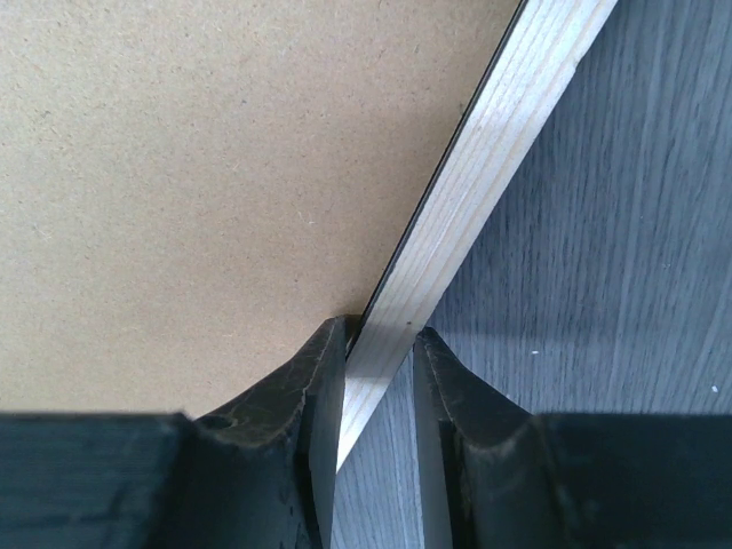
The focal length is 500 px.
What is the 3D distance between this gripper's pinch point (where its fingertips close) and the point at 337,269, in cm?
2.3

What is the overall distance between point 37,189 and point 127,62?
5.5cm

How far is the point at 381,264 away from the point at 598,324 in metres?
0.068

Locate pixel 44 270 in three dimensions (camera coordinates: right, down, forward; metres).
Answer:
(-0.109, -0.001, 0.172)

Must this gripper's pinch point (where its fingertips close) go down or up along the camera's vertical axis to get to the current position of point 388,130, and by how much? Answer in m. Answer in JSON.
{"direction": "up", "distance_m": 0.054}

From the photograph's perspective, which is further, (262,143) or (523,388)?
(523,388)

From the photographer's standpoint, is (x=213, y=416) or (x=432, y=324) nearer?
(x=213, y=416)

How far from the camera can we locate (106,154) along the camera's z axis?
0.475 ft

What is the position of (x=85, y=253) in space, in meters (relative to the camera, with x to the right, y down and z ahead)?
(-0.091, -0.007, 0.165)

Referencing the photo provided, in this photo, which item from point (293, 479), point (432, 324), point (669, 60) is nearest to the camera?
point (293, 479)

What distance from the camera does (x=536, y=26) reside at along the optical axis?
99 mm

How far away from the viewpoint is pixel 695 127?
11.4 centimetres

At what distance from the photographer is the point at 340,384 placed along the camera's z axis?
0.421 feet

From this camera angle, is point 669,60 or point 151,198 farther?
point 151,198

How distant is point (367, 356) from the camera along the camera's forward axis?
0.481ft

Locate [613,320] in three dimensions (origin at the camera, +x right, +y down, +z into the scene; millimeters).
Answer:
(74, 14, 144)

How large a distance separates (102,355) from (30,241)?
48 millimetres

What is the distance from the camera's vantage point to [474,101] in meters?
0.112

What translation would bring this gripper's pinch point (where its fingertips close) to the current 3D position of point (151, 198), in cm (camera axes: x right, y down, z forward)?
(-6.8, -4.0, 0.0)

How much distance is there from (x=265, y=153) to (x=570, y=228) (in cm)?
8.5

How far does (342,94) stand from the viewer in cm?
12.3

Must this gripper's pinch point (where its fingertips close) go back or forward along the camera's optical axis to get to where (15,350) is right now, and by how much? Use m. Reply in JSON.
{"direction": "forward", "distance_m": 0.047}

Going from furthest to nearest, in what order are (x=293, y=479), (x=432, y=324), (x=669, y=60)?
(x=432, y=324)
(x=669, y=60)
(x=293, y=479)

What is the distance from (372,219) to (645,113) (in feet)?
0.240

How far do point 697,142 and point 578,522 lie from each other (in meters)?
0.119

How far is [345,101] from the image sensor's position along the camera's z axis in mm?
124

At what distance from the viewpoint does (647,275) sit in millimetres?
135
